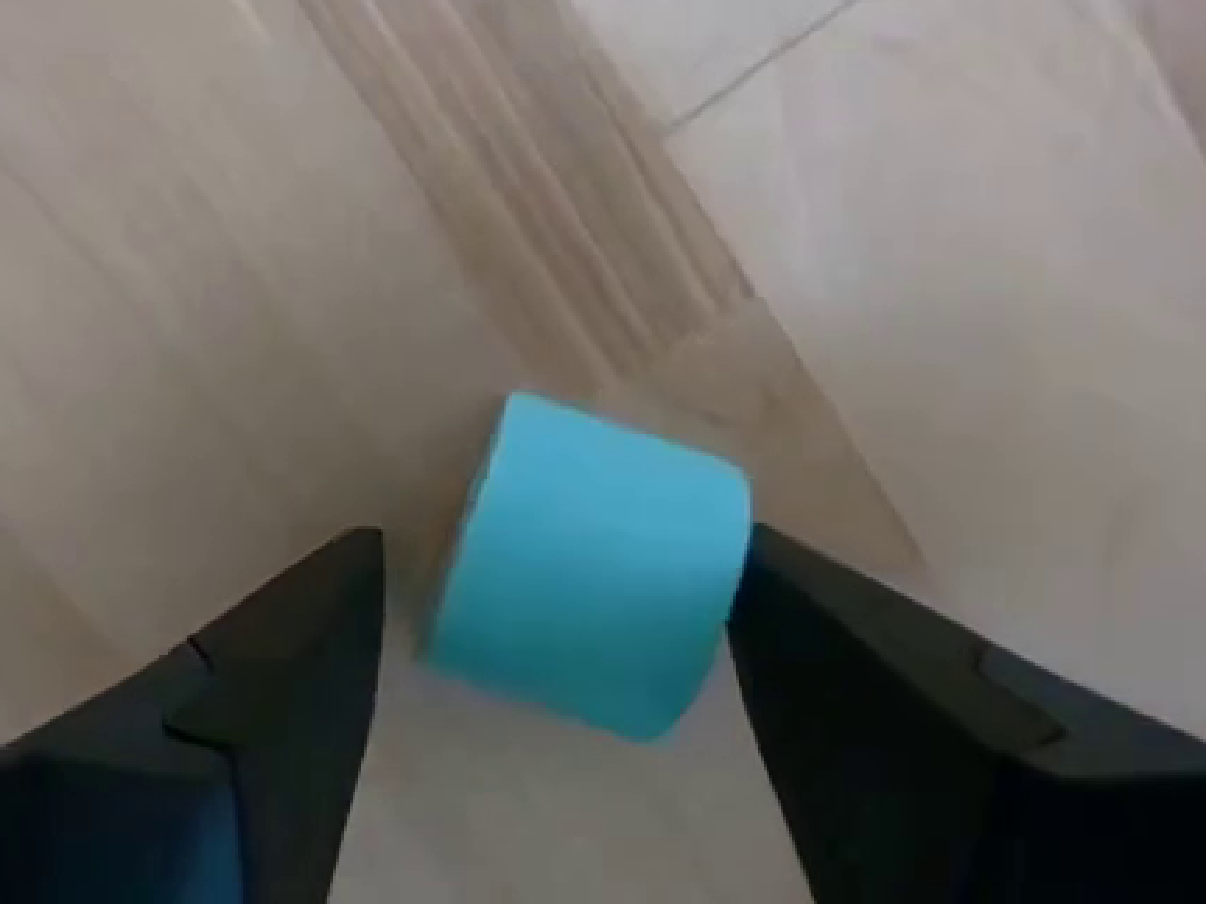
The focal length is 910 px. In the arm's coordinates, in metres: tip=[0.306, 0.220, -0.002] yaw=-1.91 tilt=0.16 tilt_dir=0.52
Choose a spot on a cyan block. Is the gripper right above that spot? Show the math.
Cyan block: pixel (586, 569)
Spot straight below the gripper: (557, 561)
Gap right in the image ≈ 0.003 m
Gap up in the image ≈ 0.006 m
Image right, in the arm's axes = (cos(yaw), sin(yaw)) = (cos(-1.91), sin(-1.91)) = (-0.333, -0.943)
Image up, in the arm's axes = (-sin(yaw), cos(yaw)) = (0.943, -0.333)
Move = gap right × image right + gap up × image up = 0.003 × (-0.333, -0.943) + 0.006 × (0.943, -0.333) = (0.005, -0.005) m
Target = tip + move = (0.306, 0.220) + (0.005, -0.005) = (0.311, 0.215) m
Length of the move = √(0.005² + (-0.005)²) = 0.007 m
Lined up (within 0.02 m)? 0.007 < 0.02, so yes
